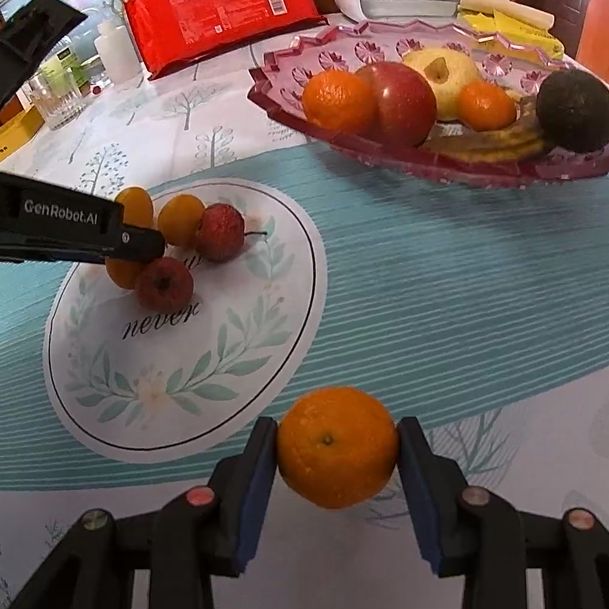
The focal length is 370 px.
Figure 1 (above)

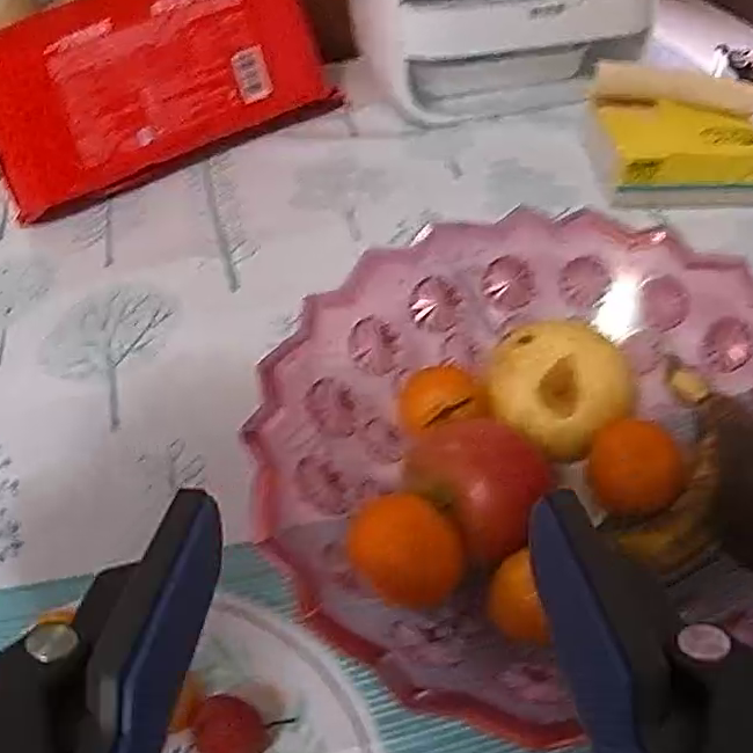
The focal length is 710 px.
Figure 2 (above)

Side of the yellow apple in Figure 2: right.
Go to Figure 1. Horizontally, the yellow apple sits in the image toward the right.
